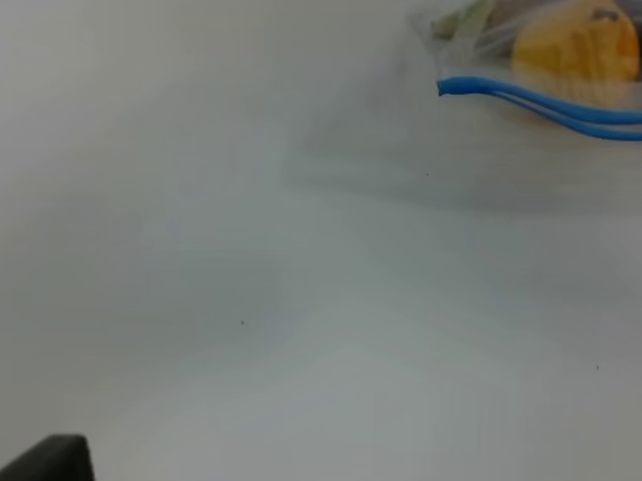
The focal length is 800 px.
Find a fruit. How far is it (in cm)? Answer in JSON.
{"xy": [575, 53], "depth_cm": 48.3}
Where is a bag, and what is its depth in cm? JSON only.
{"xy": [613, 59], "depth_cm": 47.8}
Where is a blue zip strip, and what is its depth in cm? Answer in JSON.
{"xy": [563, 106], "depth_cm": 49.4}
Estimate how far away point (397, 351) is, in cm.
43.9
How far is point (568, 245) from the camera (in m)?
0.489
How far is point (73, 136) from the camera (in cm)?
51.9
